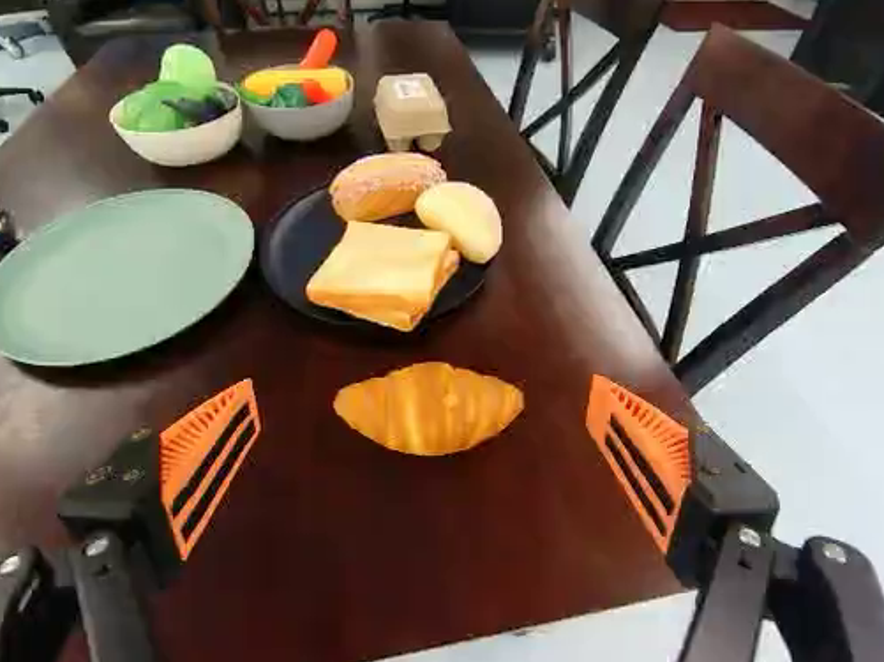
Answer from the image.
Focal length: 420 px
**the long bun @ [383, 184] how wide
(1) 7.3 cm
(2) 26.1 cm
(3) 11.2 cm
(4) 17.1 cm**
1

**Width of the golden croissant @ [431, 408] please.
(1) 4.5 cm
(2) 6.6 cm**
2

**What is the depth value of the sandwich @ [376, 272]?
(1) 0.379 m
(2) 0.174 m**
1

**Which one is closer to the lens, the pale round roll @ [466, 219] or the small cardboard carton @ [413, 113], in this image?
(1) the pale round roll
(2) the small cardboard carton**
1

